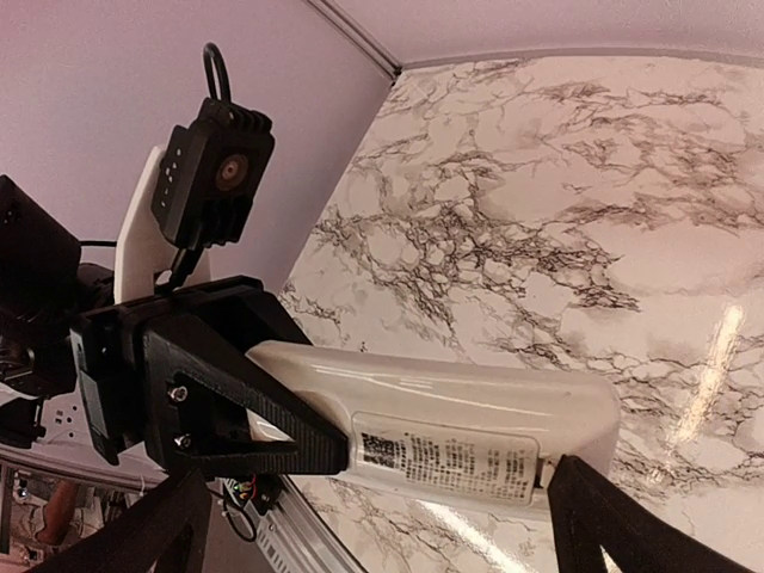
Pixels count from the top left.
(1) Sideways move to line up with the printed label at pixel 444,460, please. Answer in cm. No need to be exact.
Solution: I'd say 2 cm right.
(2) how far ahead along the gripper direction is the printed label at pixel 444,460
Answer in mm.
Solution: The printed label at pixel 444,460 is 14 mm ahead.
